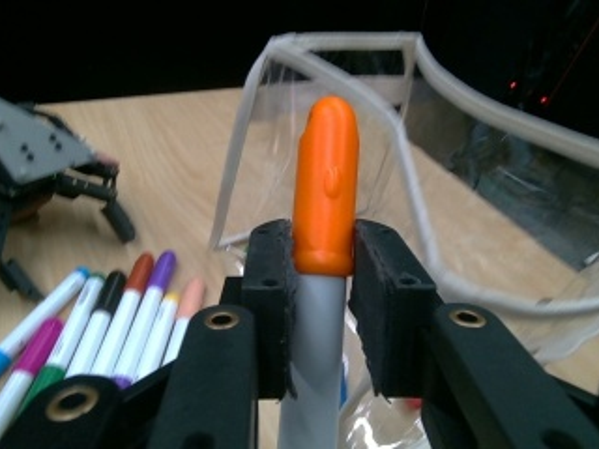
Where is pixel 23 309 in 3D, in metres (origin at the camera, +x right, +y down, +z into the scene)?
(-0.219, 0.068, 0.315)

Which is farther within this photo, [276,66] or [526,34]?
[526,34]

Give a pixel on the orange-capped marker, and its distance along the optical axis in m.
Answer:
(324, 188), 0.105 m

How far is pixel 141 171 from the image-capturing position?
0.473m

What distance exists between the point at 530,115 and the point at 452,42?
0.623 m

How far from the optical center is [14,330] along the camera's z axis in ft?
0.947

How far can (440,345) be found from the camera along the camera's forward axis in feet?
0.220

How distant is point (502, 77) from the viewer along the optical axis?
170.8 centimetres

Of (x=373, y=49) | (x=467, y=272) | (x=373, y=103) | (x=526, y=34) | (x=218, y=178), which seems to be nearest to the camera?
(x=373, y=103)

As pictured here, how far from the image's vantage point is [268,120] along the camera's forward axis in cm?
31.0

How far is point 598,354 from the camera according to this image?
1.290 feet

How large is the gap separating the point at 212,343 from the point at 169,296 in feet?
0.958

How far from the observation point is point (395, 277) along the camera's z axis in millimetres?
76

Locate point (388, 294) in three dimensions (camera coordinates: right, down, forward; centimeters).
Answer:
(1.6, 1.3, 7.5)

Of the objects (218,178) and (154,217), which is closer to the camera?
(154,217)

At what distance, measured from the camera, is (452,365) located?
0.206 feet

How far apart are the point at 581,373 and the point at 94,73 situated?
1416mm

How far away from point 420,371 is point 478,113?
237mm
